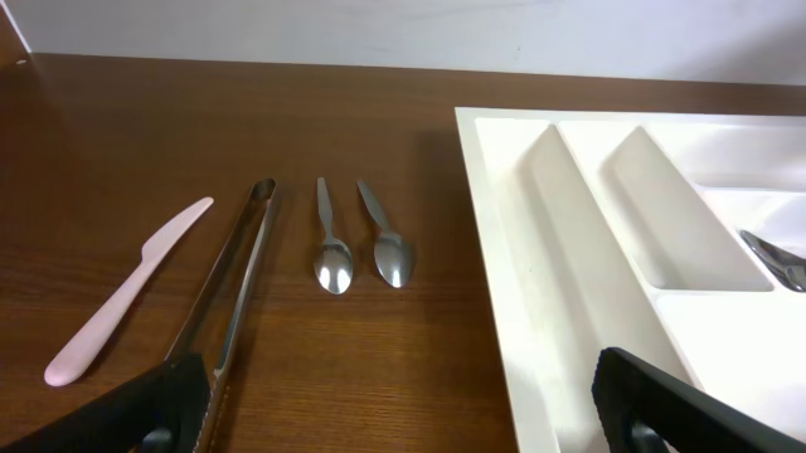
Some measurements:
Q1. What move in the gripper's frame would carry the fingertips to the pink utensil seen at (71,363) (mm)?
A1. left: 195 / down: 104 / forward: 107

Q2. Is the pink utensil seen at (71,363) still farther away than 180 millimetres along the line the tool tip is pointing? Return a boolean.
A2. false

